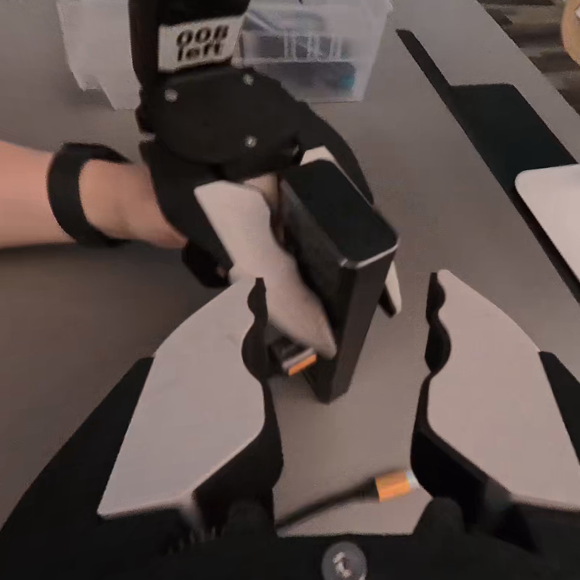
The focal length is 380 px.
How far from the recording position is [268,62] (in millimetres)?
395

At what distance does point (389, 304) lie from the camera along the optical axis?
17.1 cm

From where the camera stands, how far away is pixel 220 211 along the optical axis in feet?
0.573

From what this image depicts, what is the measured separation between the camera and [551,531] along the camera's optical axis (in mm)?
50

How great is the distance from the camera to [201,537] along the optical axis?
0.224ft

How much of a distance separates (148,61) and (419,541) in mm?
210

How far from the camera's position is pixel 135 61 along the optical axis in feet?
0.667

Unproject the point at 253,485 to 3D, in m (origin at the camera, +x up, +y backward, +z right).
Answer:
(-0.037, -0.073, -0.006)

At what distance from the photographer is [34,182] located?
277mm

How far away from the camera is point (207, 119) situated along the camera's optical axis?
19.0cm

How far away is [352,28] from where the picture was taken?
1.218ft

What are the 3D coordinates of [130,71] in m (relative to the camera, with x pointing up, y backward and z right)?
(0.201, -0.391, -0.140)

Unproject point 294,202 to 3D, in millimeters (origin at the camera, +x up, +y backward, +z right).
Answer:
(32, -145, 4)
